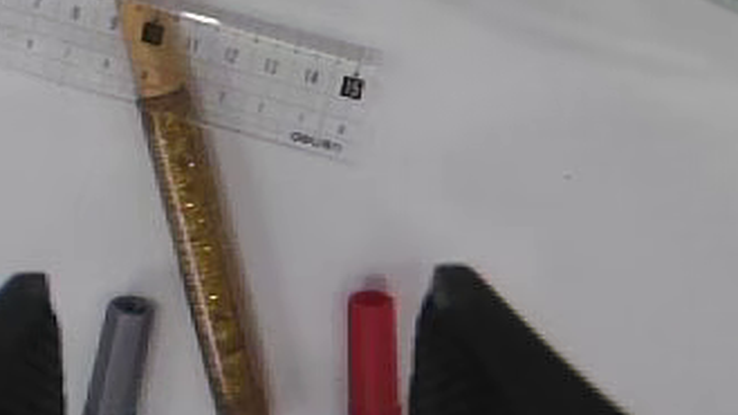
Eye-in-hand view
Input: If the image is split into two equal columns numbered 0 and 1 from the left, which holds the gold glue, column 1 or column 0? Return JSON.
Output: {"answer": "column 0"}
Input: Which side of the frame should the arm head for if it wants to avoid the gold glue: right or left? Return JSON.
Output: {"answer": "right"}
